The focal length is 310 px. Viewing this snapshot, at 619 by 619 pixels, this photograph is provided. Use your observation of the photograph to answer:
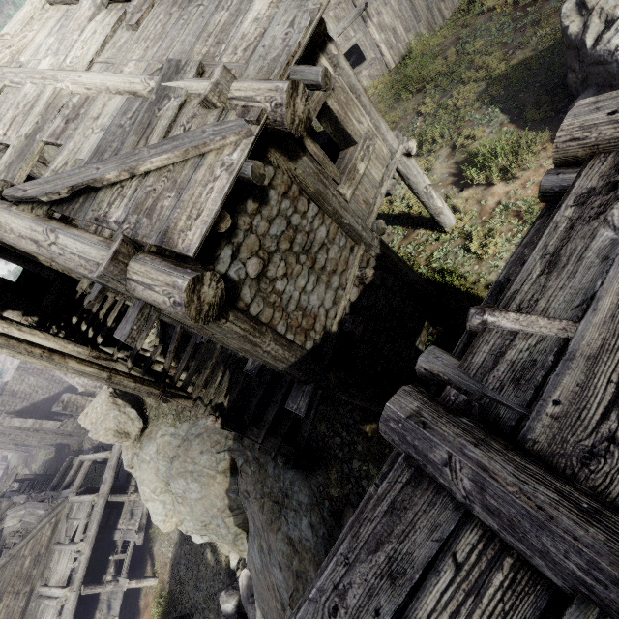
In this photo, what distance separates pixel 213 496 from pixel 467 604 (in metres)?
12.1

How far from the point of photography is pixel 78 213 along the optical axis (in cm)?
400

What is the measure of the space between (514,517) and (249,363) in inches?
226

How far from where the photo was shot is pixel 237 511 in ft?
35.2

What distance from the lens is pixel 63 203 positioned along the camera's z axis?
415 cm

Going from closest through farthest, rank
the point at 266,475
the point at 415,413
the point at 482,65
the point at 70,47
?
the point at 415,413 < the point at 70,47 < the point at 266,475 < the point at 482,65

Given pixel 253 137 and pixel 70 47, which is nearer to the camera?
pixel 253 137

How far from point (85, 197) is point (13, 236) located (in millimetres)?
1202

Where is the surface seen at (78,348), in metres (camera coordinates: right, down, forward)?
(-6.77, 1.15, 9.09)

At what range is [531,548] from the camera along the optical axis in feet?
3.93

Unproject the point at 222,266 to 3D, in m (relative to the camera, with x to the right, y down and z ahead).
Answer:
(-1.15, -0.57, 4.12)

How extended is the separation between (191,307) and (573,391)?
116 inches

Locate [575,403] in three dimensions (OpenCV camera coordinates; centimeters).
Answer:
(119, 42, 138)

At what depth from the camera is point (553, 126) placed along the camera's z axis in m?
7.74

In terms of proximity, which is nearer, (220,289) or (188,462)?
(220,289)

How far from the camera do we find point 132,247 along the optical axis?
3.38 meters

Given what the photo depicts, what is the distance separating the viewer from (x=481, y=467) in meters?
1.39

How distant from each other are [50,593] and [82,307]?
1675 centimetres

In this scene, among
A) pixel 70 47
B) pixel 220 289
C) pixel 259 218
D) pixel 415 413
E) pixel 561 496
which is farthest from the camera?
pixel 70 47

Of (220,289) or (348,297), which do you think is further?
(348,297)

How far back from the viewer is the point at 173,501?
1323 cm

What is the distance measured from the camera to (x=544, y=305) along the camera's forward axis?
5.66 ft

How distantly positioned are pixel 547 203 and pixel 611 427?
1.82m
